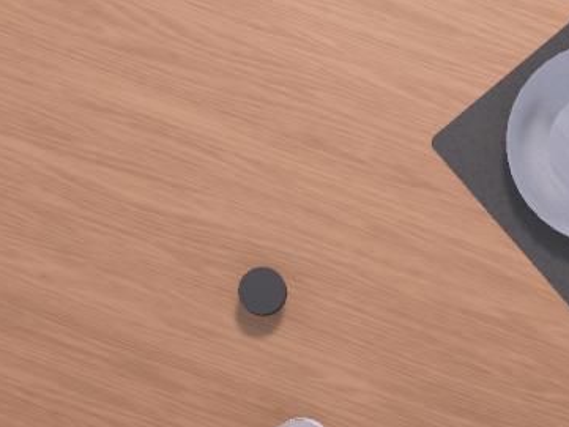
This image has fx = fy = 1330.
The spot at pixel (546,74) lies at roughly 1.074 m from the camera.
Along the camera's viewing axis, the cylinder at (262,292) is 1.058 m out.
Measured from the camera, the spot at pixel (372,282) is 1.078 m away.
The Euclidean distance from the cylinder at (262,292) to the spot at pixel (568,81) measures 0.302 m.
